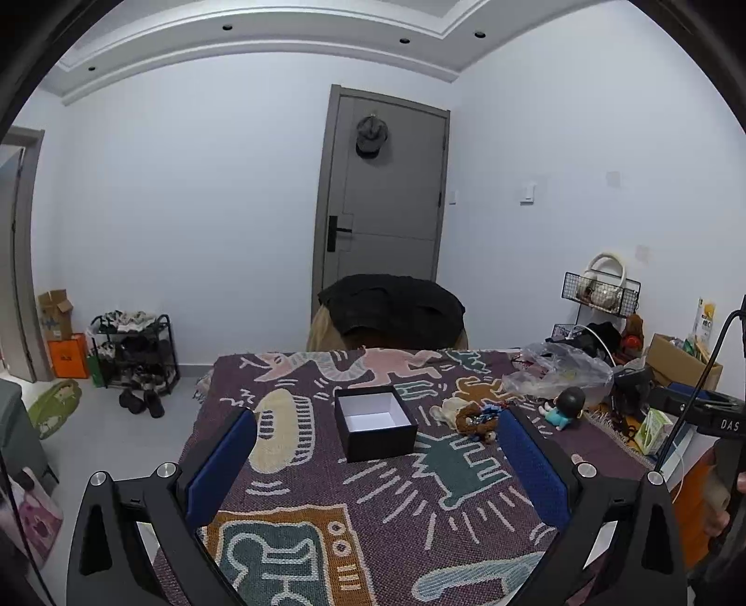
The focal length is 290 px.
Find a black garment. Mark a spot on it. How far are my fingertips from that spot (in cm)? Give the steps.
Where the fingertips would meet: pixel (374, 399), depth ≈ 13.1 cm
Black garment: pixel (415, 312), depth ≈ 93.7 cm
Ahead = object depth - fingertip depth = 93.7 - 13.1 = 80.6 cm
Right of the fingertips ≈ 13.2 cm
Down from the fingertips ≈ -7.3 cm
Distance = √(ahead² + right² + down²) = √(80.6² + 13.2² + (-7.3)²) = 82.0 cm
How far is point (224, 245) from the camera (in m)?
1.598
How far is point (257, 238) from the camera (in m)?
1.653
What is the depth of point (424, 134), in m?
1.707
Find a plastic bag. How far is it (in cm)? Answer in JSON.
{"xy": [560, 367], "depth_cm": 59.4}
